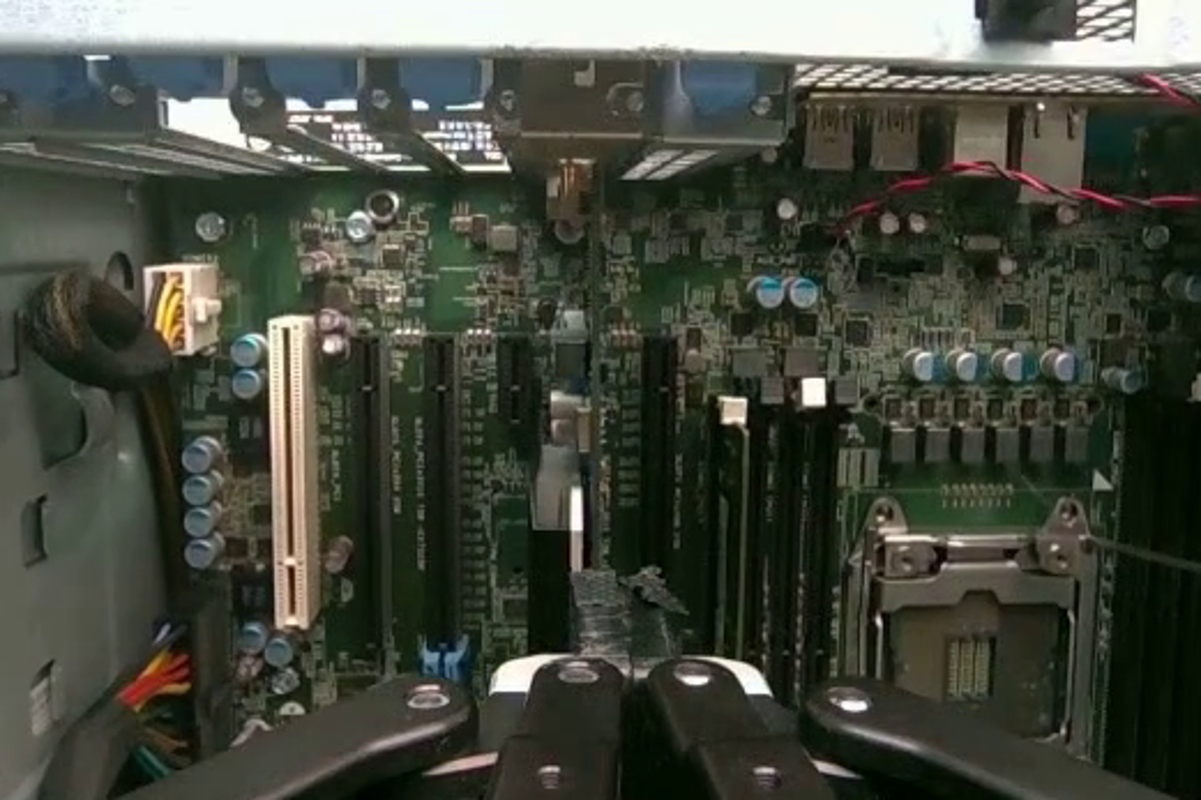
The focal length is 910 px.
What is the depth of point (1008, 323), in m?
0.26
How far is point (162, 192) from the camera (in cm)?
25.0
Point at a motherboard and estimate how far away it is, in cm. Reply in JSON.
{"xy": [826, 418], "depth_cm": 25.6}
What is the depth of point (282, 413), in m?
0.24
